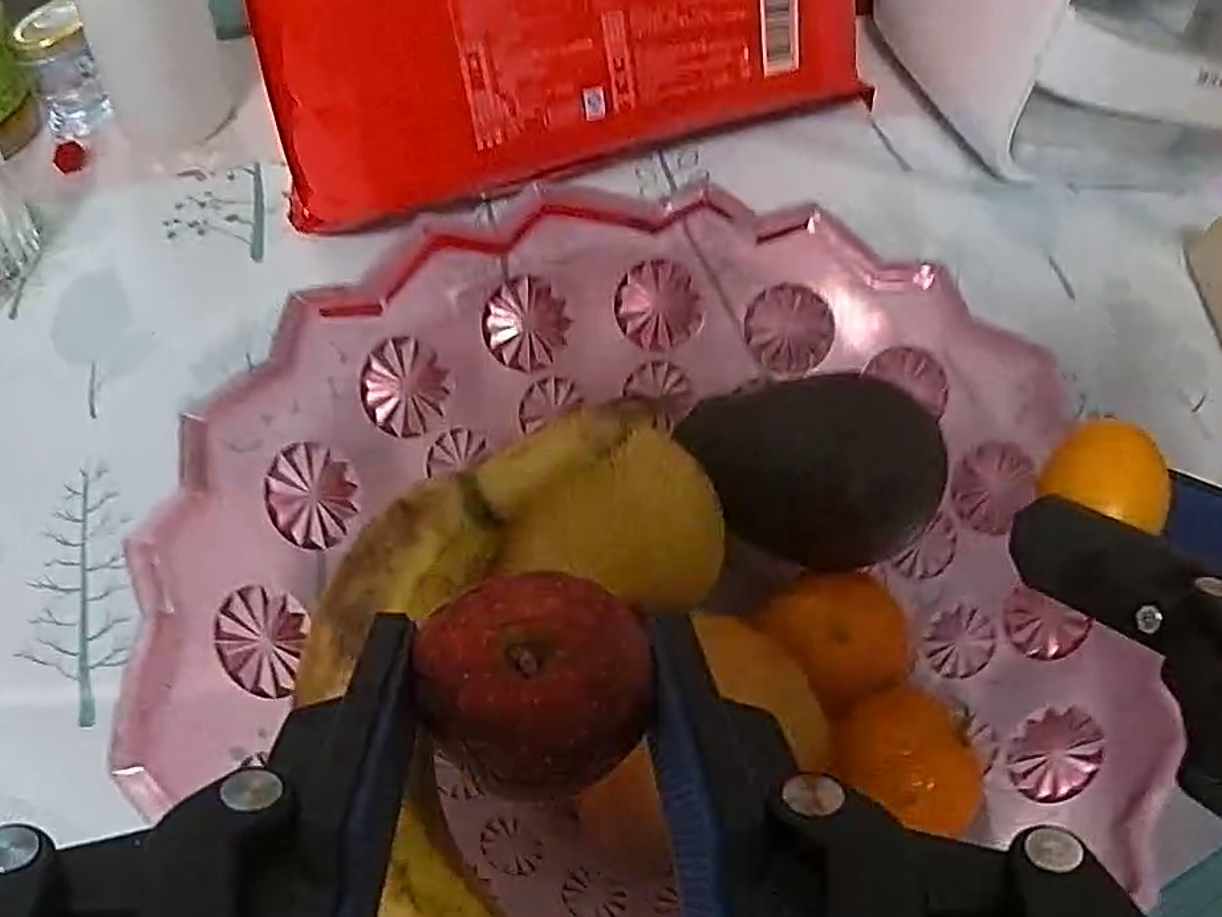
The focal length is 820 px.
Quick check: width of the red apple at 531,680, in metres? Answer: 0.031
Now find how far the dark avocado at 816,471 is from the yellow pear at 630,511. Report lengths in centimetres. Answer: 5.5
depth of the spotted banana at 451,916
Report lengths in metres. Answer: 0.139
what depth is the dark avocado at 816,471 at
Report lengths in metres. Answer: 0.204
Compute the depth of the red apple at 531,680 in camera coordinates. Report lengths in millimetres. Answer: 97
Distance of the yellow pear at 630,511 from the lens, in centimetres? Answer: 18.9
